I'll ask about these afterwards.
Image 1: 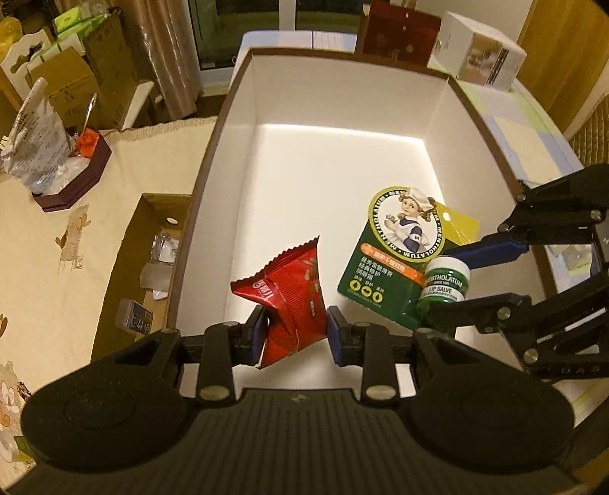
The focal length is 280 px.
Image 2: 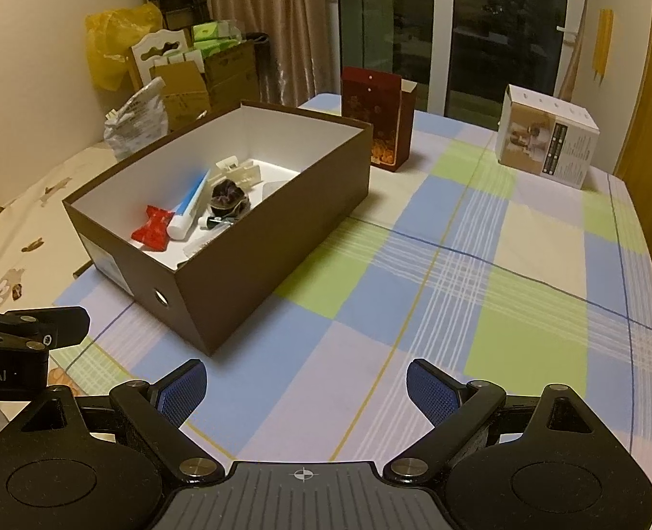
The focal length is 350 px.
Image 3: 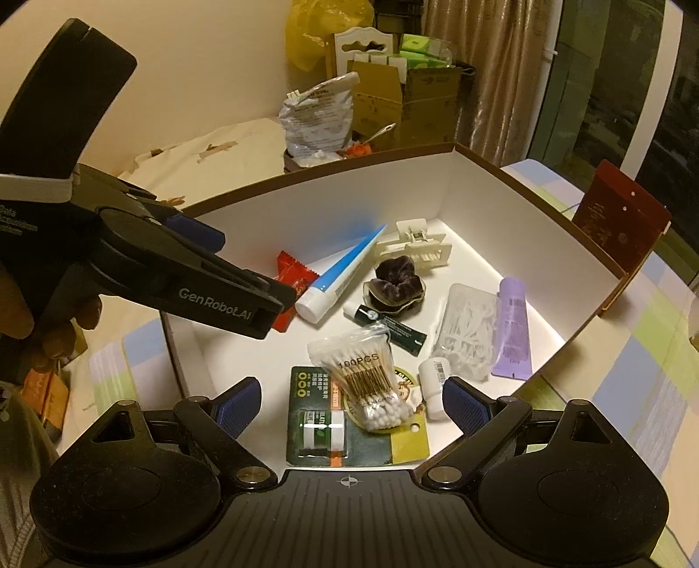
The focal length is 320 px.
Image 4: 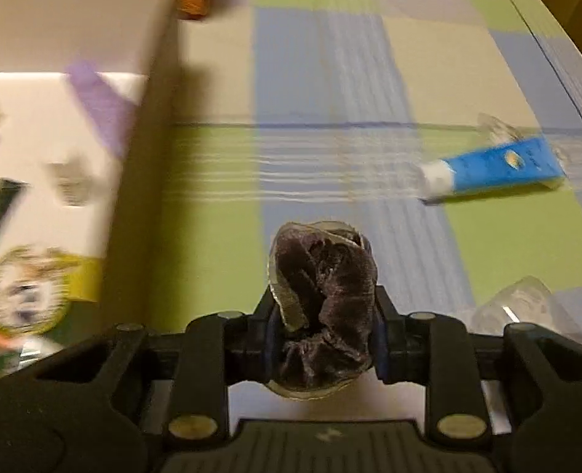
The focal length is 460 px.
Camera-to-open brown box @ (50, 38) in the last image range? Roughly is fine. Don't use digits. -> Thirty-two centimetres
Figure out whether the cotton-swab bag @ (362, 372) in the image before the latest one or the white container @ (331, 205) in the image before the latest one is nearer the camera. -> The cotton-swab bag
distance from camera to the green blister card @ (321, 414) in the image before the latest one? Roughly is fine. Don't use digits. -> Twenty-two centimetres
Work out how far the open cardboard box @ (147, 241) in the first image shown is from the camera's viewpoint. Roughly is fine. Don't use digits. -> Forty-eight centimetres
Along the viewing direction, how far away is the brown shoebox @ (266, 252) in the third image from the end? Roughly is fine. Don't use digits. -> Thirty-four centimetres
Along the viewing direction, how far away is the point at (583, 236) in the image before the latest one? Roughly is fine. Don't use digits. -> Twenty-three centimetres
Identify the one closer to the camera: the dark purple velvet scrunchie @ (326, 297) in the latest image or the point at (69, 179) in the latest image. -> The dark purple velvet scrunchie @ (326, 297) in the latest image
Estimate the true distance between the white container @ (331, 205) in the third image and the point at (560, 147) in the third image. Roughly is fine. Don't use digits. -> Two hundred seventy-four centimetres
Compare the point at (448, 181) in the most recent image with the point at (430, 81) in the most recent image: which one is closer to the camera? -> The point at (448, 181) in the most recent image
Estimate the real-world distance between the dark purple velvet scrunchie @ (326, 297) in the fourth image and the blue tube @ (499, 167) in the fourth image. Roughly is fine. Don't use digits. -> Twenty-six centimetres
